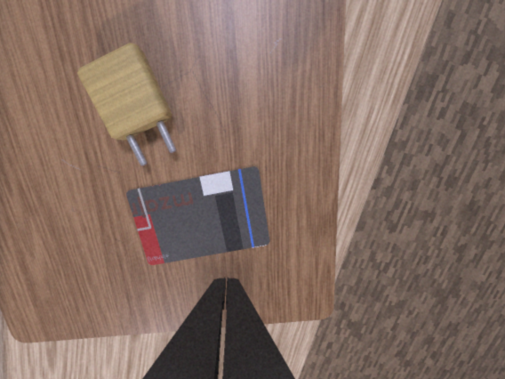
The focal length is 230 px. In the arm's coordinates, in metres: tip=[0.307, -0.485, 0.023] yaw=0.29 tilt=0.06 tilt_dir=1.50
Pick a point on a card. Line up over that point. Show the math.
Card: pixel (200, 215)
Going straight down, the gripper lands at: (228, 232)
Error right in the image ≈ -0.018 m
Error up in the image ≈ 0.012 m
Image right, in the arm's axes = (cos(yaw), sin(yaw)) = (cos(0.29), sin(0.29)) = (0.958, 0.286)
Image up, in the arm's axes = (-sin(yaw), cos(yaw)) = (-0.286, 0.958)
Move = error right × image right + error up × image up = -0.018 × (0.958, 0.286) + 0.012 × (-0.286, 0.958) = (-0.021, 0.006) m
Goal = tip + move = (0.307, -0.485) + (-0.021, 0.006) = (0.286, -0.479) m
Length of the move = √((-0.021)² + 0.006²) = 0.022 m
Lined up before moving (within 0.02 m)? 0.022 ≥ 0.02, so no
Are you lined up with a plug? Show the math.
Plug: pixel (127, 96)
Going straight down, the gripper lands at: (228, 232)
Error right in the image ≈ -0.049 m
Error up in the image ≈ 0.080 m
Image right, in the arm's axes = (cos(yaw), sin(yaw)) = (cos(0.29), sin(0.29)) = (0.958, 0.286)
Image up, in the arm's axes = (-sin(yaw), cos(yaw)) = (-0.286, 0.958)
Move = error right × image right + error up × image up = -0.049 × (0.958, 0.286) + 0.080 × (-0.286, 0.958) = (-0.070, 0.063) m
Goal = tip + move = (0.307, -0.485) + (-0.070, 0.063) = (0.237, -0.422) m
Length of the move = √((-0.070)² + 0.063²) = 0.094 m
Lined up (within 0.02 m)? 0.094 ≥ 0.02, so no
